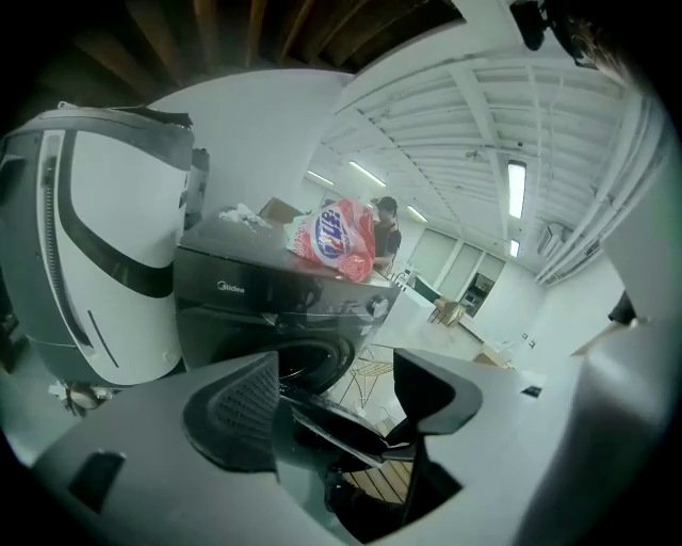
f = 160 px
the spot at pixel (283, 258) camera distance: 0.32 m
est. distance the spot at pixel (401, 205) to the spot at pixel (418, 332): 3.80 m
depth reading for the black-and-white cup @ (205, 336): not found
pixel of the machine: (268, 299)
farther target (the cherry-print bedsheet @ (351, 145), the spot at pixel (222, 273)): no cherry-print bedsheet visible
